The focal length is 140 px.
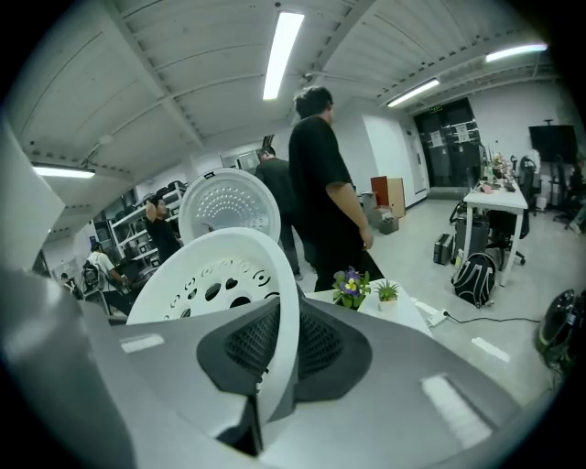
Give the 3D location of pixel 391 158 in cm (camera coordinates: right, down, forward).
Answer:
(230.7, -166.7, 254.9)

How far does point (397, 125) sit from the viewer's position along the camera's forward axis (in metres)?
2.497

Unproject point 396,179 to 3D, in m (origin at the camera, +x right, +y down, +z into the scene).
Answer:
(2.233, -1.077, 2.429)

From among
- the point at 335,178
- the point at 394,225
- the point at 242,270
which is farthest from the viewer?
the point at 394,225

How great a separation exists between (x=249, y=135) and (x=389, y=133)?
3247 millimetres

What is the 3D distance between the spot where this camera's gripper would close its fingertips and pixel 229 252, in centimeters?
9.5

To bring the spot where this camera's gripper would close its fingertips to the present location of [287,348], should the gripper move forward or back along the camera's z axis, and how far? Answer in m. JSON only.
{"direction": "back", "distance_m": 0.034}

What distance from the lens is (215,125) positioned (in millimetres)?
2132

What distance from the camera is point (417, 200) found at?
3.051 metres

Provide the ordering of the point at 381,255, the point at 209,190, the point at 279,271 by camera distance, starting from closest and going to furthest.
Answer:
the point at 279,271 < the point at 209,190 < the point at 381,255

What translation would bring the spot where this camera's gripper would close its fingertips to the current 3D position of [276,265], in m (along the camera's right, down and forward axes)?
(-0.005, -0.024, 0.009)

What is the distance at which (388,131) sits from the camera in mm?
2435

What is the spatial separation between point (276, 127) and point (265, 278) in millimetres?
3572

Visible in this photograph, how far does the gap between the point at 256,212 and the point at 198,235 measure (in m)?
0.166

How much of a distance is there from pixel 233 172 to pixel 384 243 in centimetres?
239.1

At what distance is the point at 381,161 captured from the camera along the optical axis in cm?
248.6

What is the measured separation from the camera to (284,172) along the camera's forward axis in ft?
4.423

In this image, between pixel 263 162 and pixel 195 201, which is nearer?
pixel 195 201

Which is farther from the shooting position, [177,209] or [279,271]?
[177,209]

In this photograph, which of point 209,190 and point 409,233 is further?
point 409,233

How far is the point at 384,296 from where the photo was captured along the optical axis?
1.015ft

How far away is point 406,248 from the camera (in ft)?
5.341

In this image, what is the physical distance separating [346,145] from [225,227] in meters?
3.665

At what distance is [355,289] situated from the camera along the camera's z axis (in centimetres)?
29.1

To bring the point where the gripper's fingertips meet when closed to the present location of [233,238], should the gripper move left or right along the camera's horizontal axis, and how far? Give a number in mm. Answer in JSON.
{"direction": "left", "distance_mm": 62}

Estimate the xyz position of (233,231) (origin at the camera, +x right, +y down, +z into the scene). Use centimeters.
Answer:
(-6.7, 0.1, 15.8)

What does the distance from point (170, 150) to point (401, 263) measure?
4.571 meters
